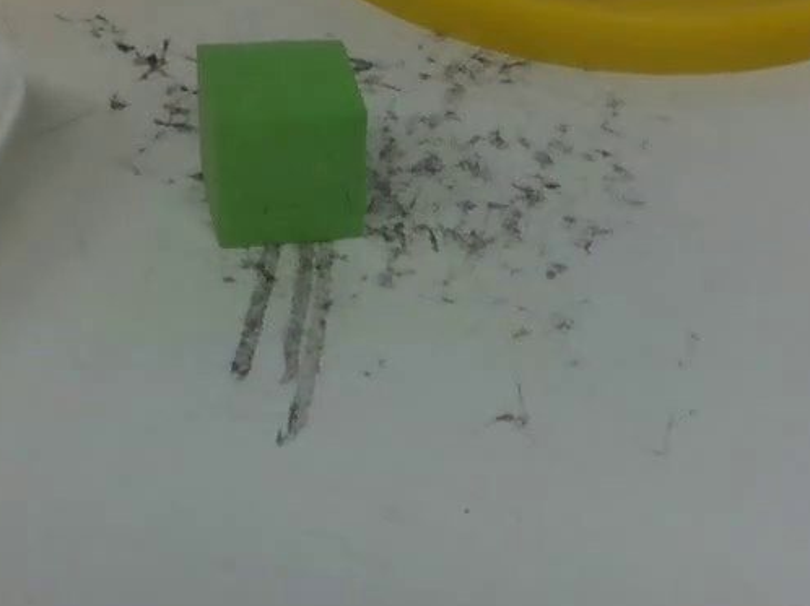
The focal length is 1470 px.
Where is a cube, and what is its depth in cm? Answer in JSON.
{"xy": [280, 96], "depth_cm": 33.2}
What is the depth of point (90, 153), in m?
0.370
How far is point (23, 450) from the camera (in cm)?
29.3
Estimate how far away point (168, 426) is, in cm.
30.1
